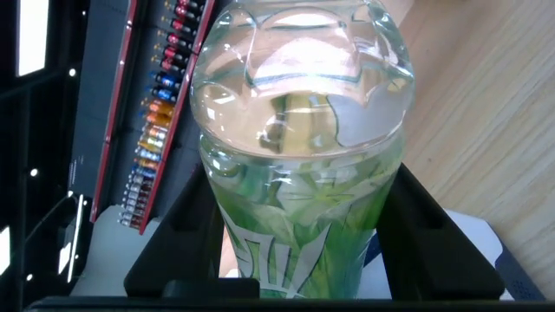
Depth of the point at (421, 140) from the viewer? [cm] Depth: 28.6cm.
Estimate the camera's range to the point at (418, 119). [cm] Looks like 30.0cm.
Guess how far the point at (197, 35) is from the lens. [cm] Around 158.8cm.
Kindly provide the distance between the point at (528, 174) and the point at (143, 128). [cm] Roughly 202.2cm.
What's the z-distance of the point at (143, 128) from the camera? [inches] It's 74.7in away.
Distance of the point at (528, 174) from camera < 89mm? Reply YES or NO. NO.
